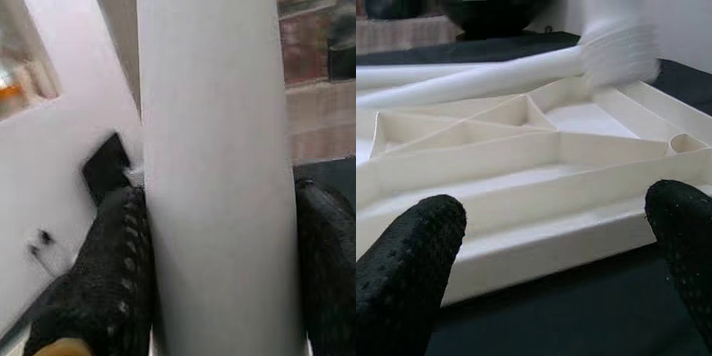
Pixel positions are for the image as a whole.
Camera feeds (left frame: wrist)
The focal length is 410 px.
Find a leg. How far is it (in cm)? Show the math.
Location: (217, 202)
Opposite edges: (146, 194), (293, 187)
Size in pixels = √((293 - 146)² + (194 - 187)²) = 147 px
Real size ≈ 2.9 cm
Depth = focal length × real size / size in pixels = 410 × 2.9 / 147 = 8.1 cm
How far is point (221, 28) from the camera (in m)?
0.075
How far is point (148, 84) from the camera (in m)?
0.083
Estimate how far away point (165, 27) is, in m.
0.078
